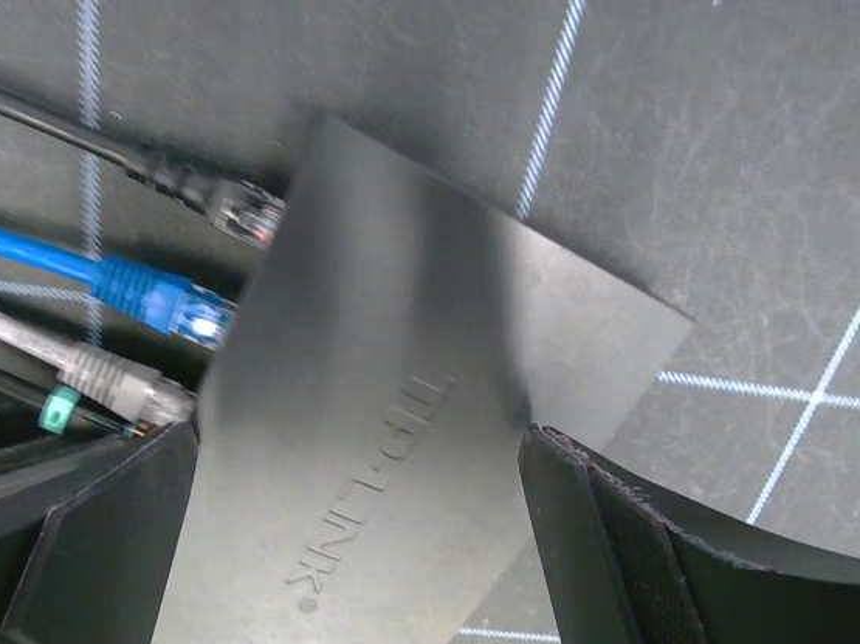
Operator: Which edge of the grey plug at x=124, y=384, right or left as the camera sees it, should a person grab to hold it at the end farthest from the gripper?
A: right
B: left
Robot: B: left
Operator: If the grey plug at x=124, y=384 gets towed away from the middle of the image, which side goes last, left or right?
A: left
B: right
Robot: B: right
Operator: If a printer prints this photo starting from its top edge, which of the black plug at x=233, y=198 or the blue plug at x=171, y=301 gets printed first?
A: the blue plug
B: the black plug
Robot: B: the black plug
